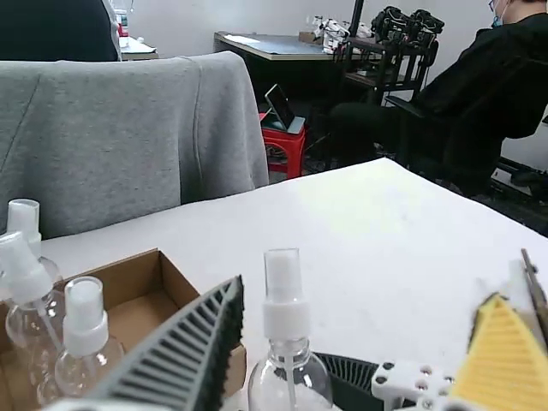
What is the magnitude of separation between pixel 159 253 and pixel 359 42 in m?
1.548

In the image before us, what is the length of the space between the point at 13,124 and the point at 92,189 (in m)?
0.104

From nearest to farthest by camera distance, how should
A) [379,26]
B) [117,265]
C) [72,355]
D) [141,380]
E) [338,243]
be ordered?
[141,380] → [72,355] → [117,265] → [338,243] → [379,26]

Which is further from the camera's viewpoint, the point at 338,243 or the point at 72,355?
the point at 338,243

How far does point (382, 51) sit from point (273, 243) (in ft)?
4.564

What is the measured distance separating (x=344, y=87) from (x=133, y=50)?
3.017 ft

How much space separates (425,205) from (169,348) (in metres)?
0.539

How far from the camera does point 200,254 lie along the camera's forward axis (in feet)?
1.415

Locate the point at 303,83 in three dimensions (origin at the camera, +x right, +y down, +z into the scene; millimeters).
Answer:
(182, -576, 1904)

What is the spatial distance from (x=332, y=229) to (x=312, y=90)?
1517 millimetres

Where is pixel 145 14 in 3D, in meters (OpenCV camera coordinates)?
(-0.538, -0.835, 1.751)

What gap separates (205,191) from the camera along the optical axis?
58.0 cm

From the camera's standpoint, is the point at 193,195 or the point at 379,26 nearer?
the point at 193,195

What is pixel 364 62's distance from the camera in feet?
5.524

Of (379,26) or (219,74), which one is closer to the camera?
(219,74)

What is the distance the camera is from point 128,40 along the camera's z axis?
141.9 centimetres

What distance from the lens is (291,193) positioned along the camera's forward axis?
1.814ft

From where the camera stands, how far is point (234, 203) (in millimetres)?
520

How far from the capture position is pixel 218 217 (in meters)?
0.490

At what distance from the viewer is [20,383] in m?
0.288

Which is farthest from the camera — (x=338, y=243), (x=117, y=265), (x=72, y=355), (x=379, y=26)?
(x=379, y=26)

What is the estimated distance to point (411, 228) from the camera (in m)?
0.516

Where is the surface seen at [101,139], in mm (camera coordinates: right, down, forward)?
(-194, -72, 460)
